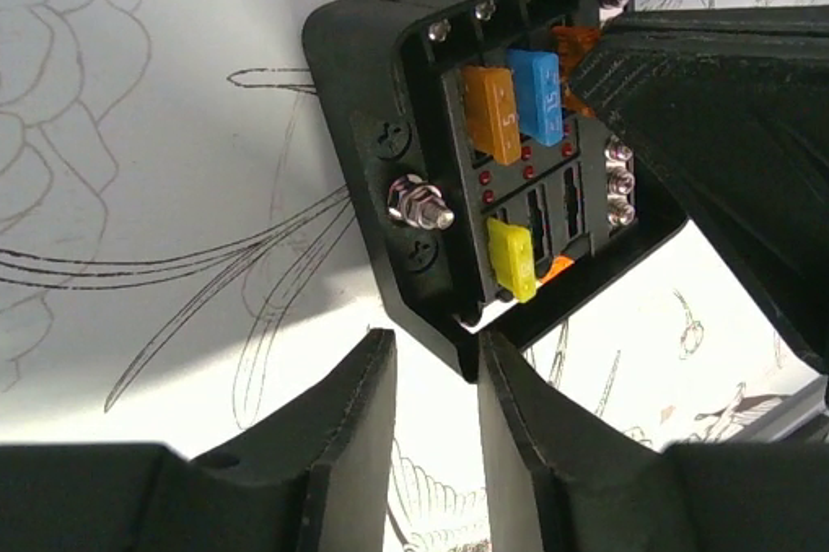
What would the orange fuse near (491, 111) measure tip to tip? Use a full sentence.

The length of the orange fuse near (491, 111) is about 19 millimetres.

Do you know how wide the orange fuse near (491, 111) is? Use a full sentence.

The orange fuse near (491, 111) is approximately 10 millimetres in width.

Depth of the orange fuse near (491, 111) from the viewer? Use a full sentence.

From where the picture was taken, the orange fuse near (491, 111) is about 123 millimetres away.

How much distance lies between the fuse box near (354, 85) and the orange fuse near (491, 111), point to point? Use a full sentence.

The 3D distance between the fuse box near (354, 85) and the orange fuse near (491, 111) comes to 26 millimetres.

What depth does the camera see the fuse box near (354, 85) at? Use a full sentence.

In camera coordinates, the fuse box near (354, 85) has a depth of 118 millimetres.

